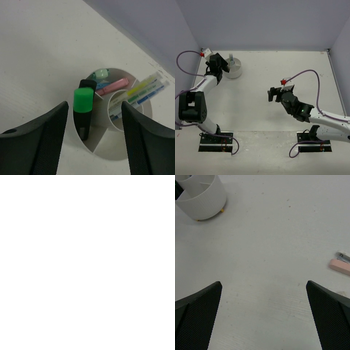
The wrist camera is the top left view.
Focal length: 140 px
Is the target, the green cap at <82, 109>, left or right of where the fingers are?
Left.
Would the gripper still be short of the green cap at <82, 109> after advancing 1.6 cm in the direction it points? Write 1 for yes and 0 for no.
1
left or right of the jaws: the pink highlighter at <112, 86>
Right.
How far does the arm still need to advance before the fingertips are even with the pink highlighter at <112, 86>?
9.4 cm.
